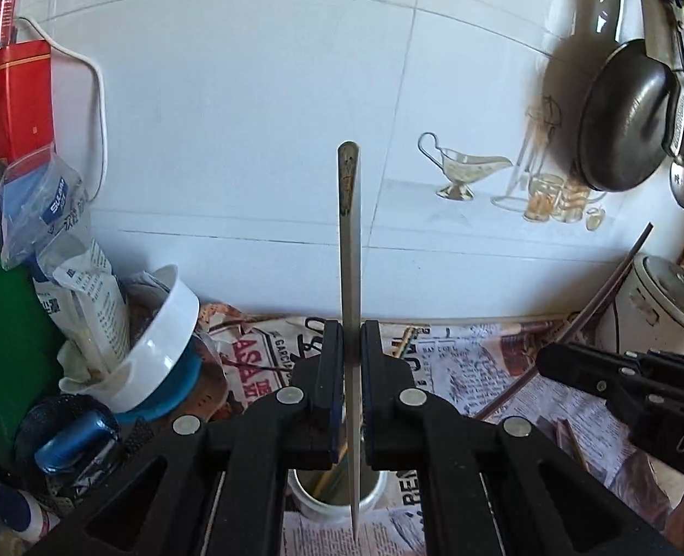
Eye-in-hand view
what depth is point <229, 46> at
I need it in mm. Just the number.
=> 257
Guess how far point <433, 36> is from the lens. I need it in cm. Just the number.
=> 26.6
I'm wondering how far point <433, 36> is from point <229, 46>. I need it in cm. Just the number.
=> 20.6
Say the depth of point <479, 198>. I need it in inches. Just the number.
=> 15.4
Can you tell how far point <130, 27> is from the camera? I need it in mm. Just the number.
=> 221
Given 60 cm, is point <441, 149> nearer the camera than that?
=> yes
